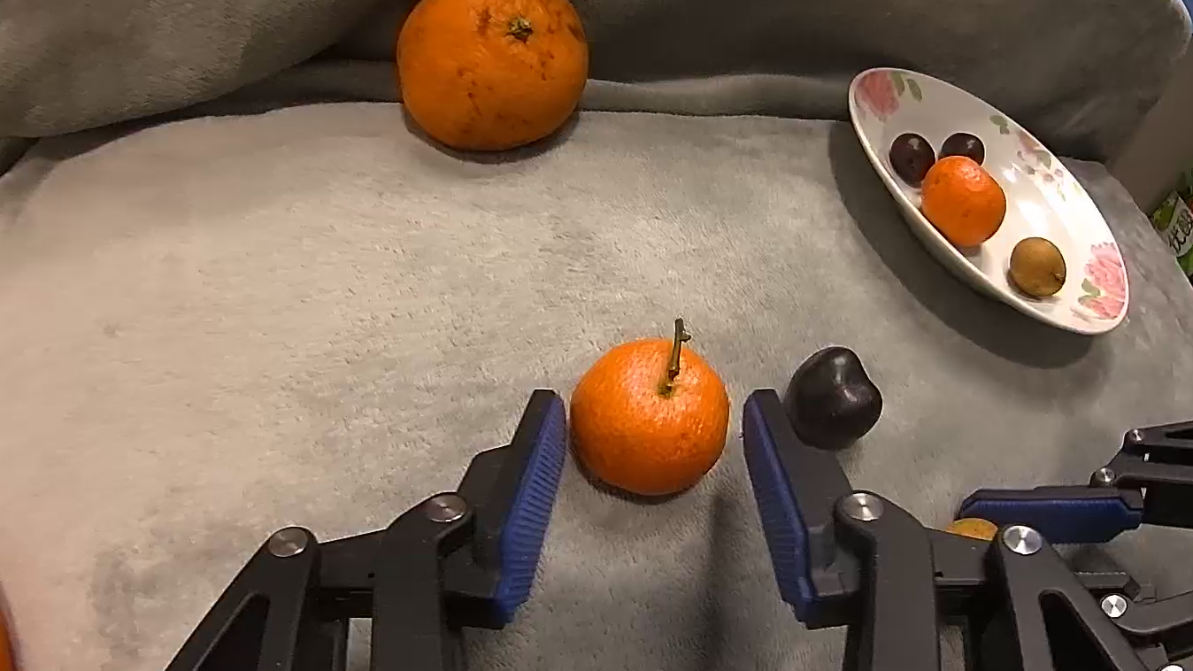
Quick check: how far is the small orange fruit at pixel (648, 409) from the large orange at pixel (490, 53)? (Unit: meters) Answer: 0.122 m
How wide is the small orange fruit at pixel (648, 409), for grasping purposes? (Unit: meters) Answer: 0.037 m
What depth does the camera see the large orange at pixel (490, 53) at? (Unit: meters) Answer: 0.161 m
